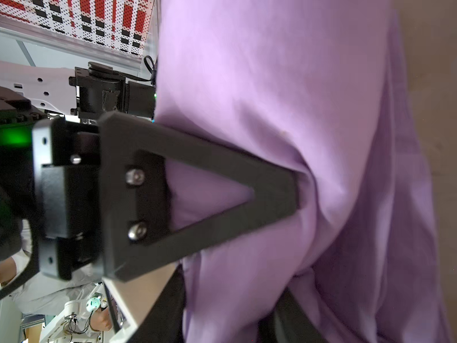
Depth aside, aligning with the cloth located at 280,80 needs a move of 0.6 in right and 3.3 in up.
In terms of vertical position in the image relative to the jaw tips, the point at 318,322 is further down.
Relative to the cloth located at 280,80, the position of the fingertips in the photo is lower.
